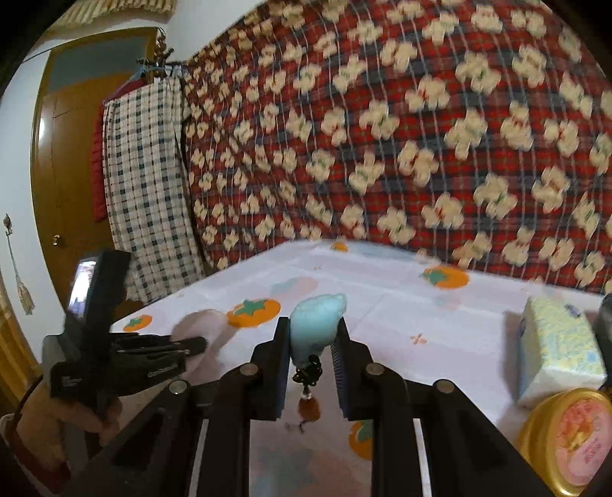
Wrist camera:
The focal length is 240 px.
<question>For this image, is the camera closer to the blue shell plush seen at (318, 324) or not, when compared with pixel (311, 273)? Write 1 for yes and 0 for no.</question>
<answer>1</answer>
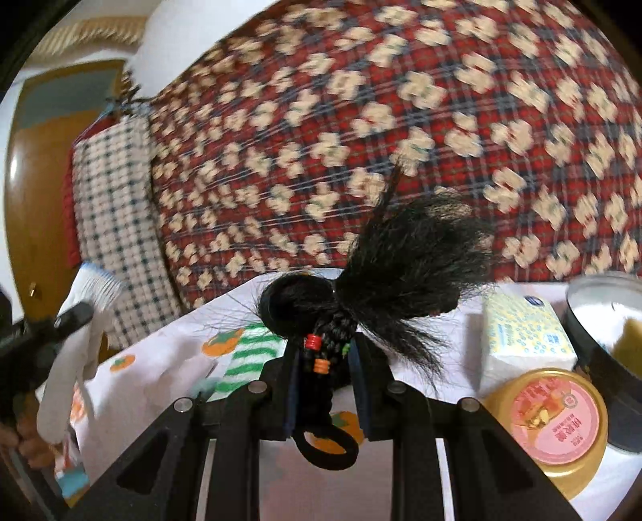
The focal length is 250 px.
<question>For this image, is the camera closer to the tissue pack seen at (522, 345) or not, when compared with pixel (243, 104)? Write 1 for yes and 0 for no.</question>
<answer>1</answer>
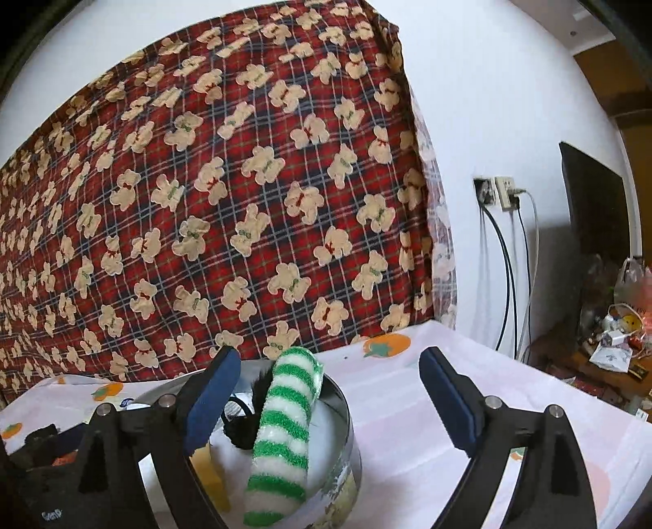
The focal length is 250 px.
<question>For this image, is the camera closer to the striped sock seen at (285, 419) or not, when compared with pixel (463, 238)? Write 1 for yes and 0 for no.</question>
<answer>1</answer>
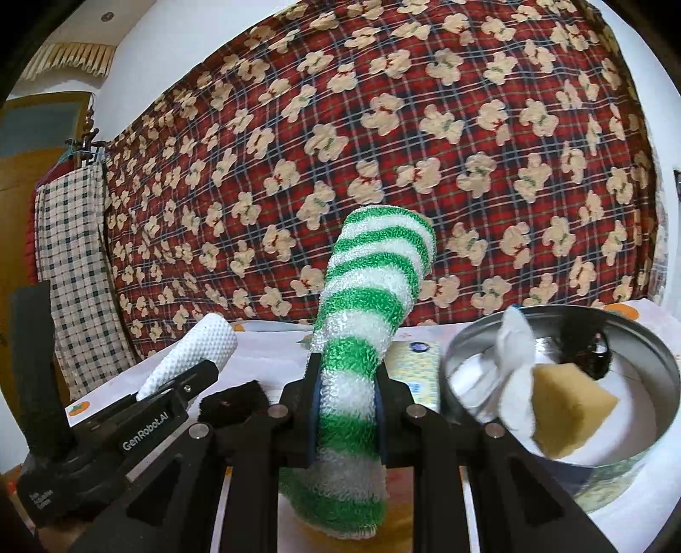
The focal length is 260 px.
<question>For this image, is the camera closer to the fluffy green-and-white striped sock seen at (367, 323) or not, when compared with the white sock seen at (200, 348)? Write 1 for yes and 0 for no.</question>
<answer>1</answer>
